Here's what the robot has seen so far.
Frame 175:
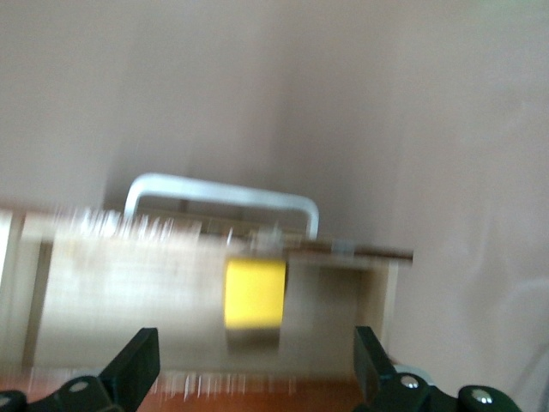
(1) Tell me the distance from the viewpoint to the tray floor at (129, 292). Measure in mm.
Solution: Depth: 318 mm.
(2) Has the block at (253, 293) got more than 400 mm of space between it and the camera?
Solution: Nope
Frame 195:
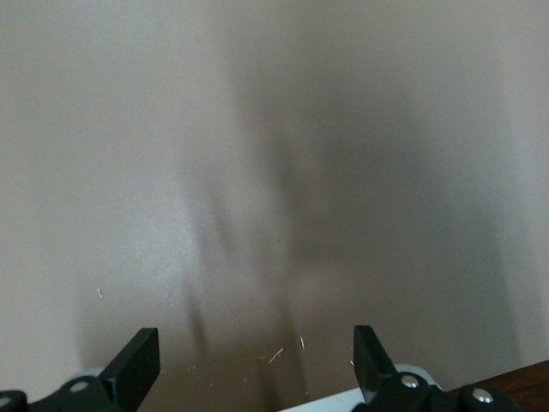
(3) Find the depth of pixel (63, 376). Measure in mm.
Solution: Roughly 260 mm.
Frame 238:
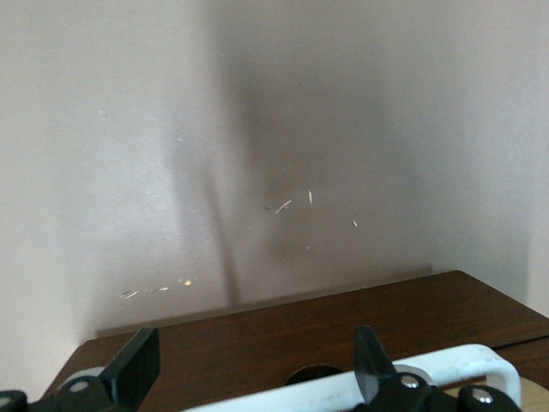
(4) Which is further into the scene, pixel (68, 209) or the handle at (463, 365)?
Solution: Pixel (68, 209) lies farther out.
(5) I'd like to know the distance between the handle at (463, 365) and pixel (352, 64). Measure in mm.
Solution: Best guess: 219 mm.
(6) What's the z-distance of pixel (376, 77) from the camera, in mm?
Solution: Depth: 268 mm.
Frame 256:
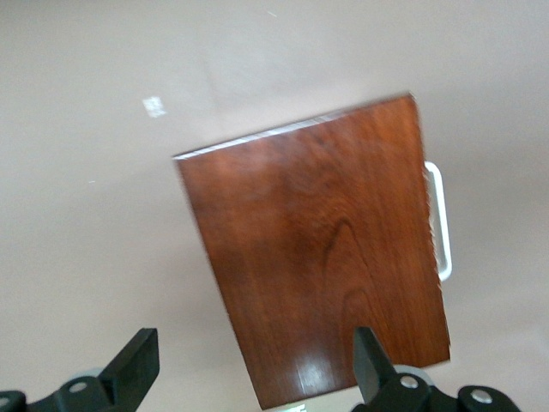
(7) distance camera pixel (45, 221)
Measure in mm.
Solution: Somewhere near 559 mm.
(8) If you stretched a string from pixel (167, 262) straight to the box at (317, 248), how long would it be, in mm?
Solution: It comes to 326 mm.
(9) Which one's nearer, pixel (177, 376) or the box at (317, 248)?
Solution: the box at (317, 248)
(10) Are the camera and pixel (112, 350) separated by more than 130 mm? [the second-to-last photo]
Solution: Yep
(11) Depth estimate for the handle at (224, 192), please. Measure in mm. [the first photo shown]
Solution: Estimated at 437 mm.
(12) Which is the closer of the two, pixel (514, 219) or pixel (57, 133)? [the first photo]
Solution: Pixel (57, 133) is closer.
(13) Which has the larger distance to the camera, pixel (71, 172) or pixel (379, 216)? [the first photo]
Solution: Pixel (379, 216).
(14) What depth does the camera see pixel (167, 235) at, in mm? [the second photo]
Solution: The camera is 262 mm from pixel (167, 235).
